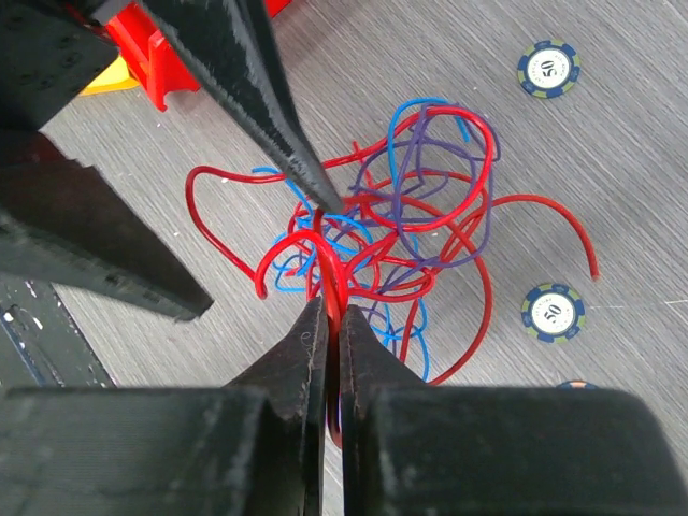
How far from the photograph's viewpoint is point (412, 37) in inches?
13.56

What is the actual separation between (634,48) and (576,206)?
4.37 inches

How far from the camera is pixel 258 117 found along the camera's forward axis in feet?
0.38

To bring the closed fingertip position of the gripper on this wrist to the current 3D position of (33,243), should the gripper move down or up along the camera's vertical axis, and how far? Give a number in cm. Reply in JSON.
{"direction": "up", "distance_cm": 2.1}

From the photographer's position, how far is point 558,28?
320 mm

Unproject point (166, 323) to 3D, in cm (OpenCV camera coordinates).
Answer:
(-14.9, 5.5, 38.8)

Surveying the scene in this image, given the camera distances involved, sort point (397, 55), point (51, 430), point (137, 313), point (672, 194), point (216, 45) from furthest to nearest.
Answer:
1. point (137, 313)
2. point (397, 55)
3. point (672, 194)
4. point (216, 45)
5. point (51, 430)

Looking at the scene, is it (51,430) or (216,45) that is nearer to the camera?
(51,430)

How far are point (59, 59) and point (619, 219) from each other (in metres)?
0.32

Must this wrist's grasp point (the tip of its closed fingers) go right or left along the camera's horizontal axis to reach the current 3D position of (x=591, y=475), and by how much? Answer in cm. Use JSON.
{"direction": "right", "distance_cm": 2.0}

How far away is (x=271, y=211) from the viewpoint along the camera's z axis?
0.37 meters

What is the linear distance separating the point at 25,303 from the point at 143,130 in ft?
0.64

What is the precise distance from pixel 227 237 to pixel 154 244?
22.5 cm

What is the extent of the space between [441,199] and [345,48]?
0.14 metres

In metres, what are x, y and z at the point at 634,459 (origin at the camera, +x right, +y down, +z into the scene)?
(0.020, 0.014, 0.032)

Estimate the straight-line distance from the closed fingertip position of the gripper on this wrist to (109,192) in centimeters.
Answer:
8.4

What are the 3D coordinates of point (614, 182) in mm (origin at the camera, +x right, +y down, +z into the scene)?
(181, -51, 309)

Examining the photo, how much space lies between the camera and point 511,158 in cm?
32.5

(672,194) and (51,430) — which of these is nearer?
(51,430)

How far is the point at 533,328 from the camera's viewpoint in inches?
12.47

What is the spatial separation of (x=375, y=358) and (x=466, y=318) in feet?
0.81

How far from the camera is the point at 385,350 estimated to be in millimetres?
101

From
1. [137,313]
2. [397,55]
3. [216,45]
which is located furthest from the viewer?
[137,313]

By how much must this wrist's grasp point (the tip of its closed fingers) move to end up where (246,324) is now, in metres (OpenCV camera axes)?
(-0.074, 0.035, 0.221)

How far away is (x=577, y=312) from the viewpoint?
0.31 metres

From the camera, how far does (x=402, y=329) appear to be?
1.105ft

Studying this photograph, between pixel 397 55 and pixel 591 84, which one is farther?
pixel 397 55
